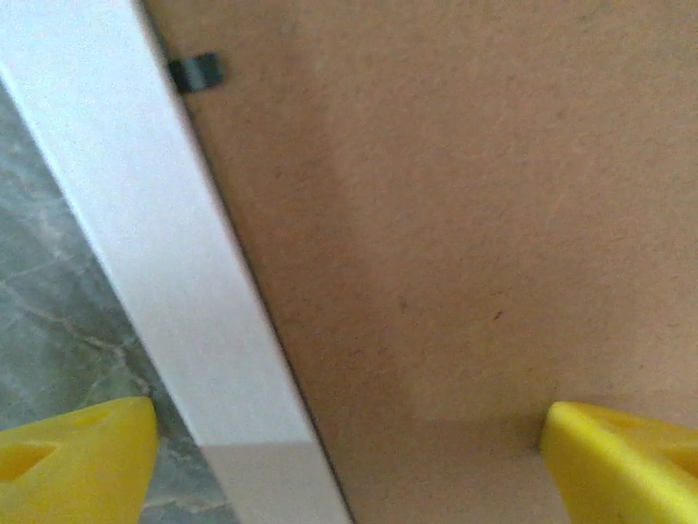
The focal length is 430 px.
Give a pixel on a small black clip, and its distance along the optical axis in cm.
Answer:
(196, 72), 7.1 cm

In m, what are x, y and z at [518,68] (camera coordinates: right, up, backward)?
(0.028, 0.032, -0.072)

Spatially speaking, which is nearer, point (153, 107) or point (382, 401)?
point (153, 107)

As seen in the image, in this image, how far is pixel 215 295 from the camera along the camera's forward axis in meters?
0.082

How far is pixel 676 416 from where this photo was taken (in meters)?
0.095

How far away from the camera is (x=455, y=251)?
82 mm

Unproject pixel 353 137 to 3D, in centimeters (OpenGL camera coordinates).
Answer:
(0.0, 2.1, -7.5)

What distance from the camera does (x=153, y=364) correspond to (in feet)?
0.294

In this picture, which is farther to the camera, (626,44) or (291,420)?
(291,420)

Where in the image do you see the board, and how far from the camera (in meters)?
[436,218], 0.080 meters

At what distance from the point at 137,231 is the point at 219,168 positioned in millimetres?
19

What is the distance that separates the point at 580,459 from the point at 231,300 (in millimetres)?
75

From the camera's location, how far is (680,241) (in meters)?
0.083

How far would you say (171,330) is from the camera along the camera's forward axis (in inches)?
3.31

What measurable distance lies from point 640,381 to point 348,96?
0.086 meters

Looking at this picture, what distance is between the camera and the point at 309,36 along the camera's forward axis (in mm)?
70

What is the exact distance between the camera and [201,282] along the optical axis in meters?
0.081

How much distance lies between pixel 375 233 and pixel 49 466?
2.54 inches

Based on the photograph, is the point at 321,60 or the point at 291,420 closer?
the point at 321,60
